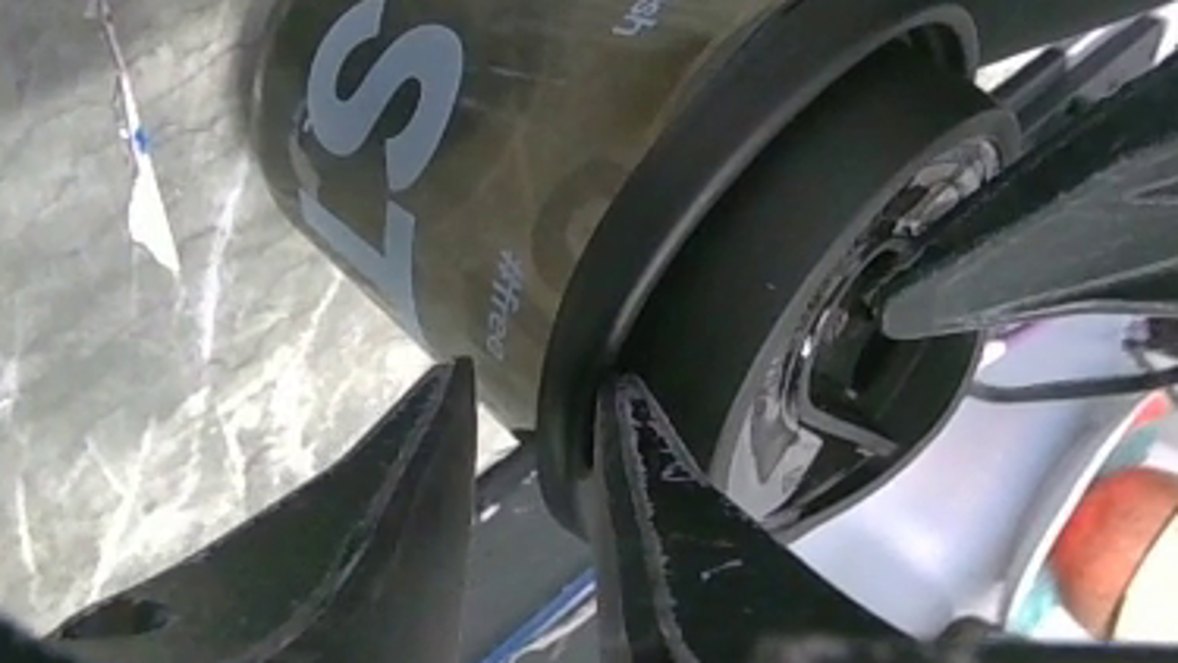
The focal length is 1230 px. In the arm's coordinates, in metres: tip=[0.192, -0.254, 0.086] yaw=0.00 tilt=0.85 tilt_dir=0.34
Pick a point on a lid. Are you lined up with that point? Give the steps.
Lid: pixel (676, 208)
Spot straight below the gripper: (469, 352)
Gap right in the image ≈ 0.014 m
Gap up in the image ≈ 0.025 m
Image right, in the arm's axes = (cos(yaw), sin(yaw)) = (cos(0.00), sin(0.00)) = (1.000, 0.000)
Image up, in the arm's axes = (-sin(yaw), cos(yaw)) = (0.000, 1.000)
Move = gap right * image right + gap up * image up = 0.014 * (1.000, 0.000) + 0.025 * (0.000, 1.000) = (0.014, 0.025) m
Target = tip + move = (0.192, -0.254) + (0.014, 0.025) = (0.206, -0.229) m
Distance to move = sqrt(0.014^2 + 0.025^2) = 0.029 m
Lined up (within 0.02 m)? 0.029 >= 0.02, so no
